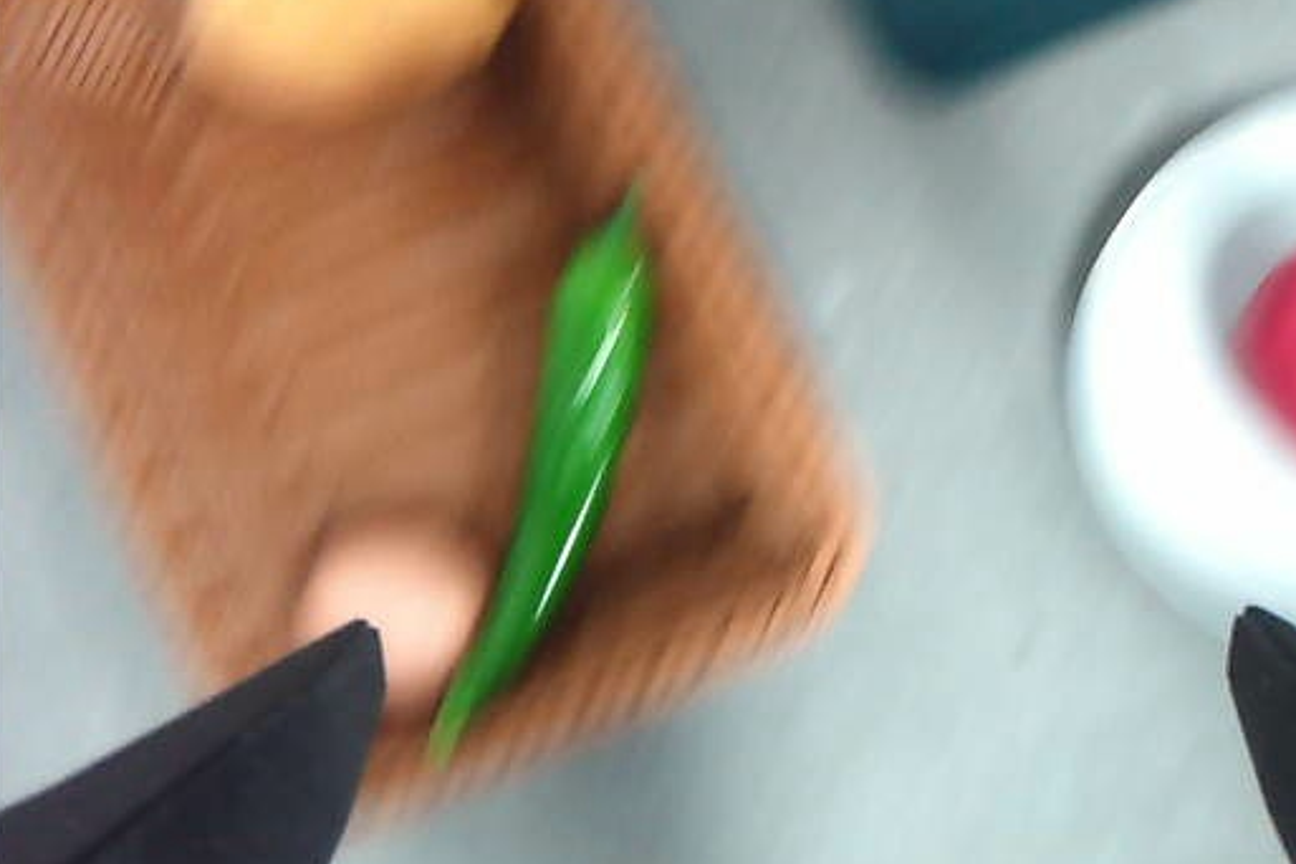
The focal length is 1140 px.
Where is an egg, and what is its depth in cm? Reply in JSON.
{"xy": [408, 572], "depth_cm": 35.1}
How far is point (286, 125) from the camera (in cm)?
39.5
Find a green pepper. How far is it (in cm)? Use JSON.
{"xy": [600, 329], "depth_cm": 35.5}
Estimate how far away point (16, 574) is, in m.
0.399
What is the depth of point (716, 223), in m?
0.338
